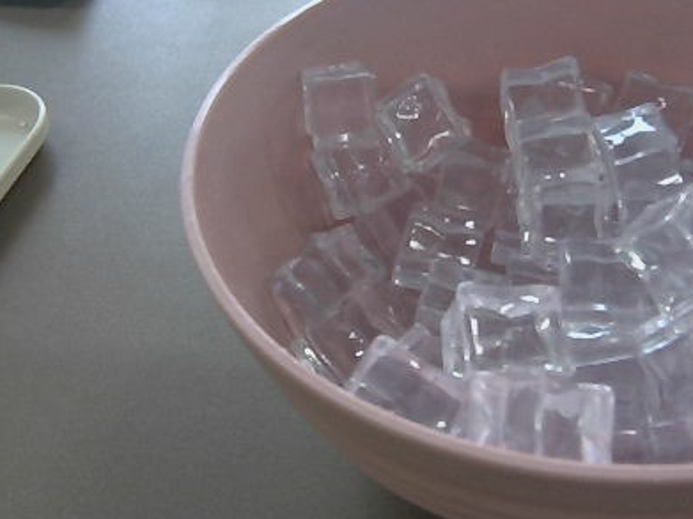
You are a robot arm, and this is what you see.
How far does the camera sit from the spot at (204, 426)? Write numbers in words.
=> Twenty-seven centimetres.
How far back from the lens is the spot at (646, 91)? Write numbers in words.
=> Twenty-six centimetres.
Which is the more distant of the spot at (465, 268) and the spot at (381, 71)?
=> The spot at (381, 71).
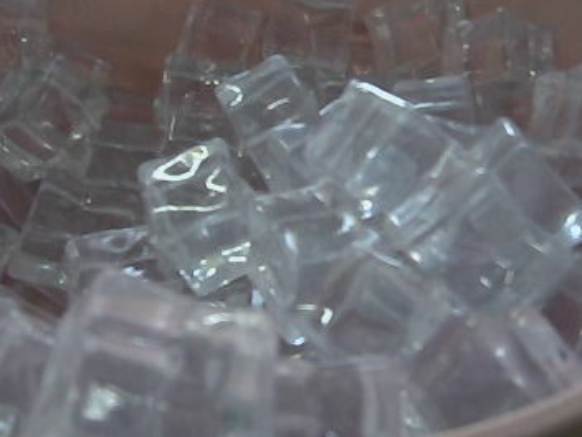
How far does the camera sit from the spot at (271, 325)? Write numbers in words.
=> Twelve centimetres.
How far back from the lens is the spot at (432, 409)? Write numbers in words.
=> Twelve centimetres.
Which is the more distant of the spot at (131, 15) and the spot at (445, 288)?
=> The spot at (131, 15).
